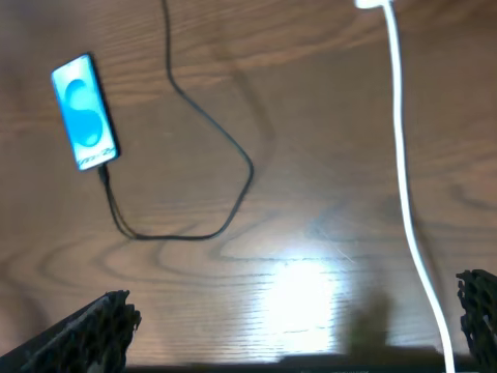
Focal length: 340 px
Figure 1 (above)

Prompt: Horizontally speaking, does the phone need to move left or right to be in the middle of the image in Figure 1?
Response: right

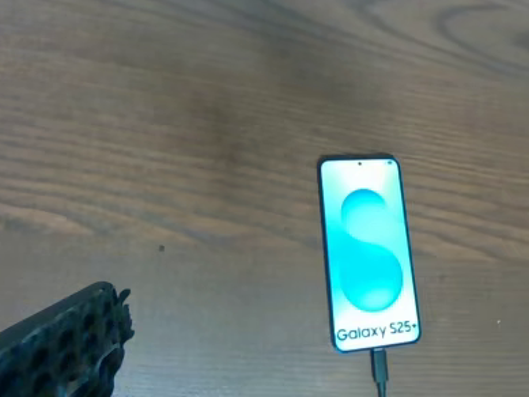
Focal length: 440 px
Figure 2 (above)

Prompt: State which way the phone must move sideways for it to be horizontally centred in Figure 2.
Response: left

